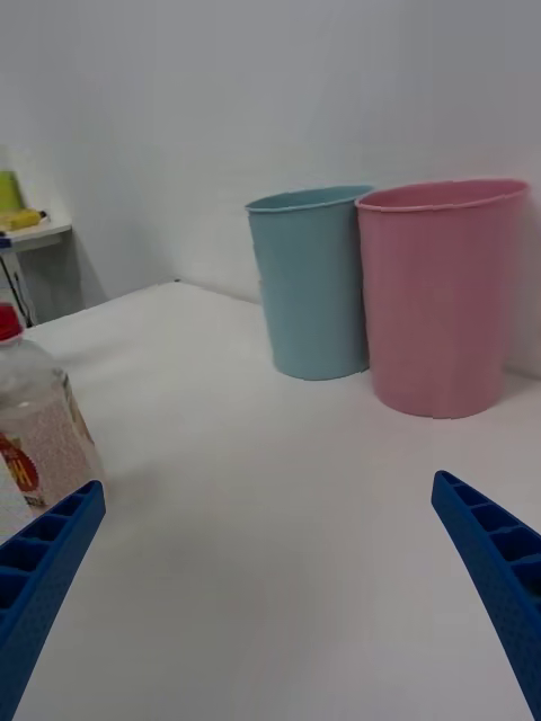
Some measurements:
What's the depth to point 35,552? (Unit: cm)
The camera is 10.7 cm from point 35,552.
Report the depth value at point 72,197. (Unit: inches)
Somewhere near 59.0 in.
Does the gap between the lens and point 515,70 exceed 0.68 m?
no
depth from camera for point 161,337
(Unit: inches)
Maybe 31.5 in.
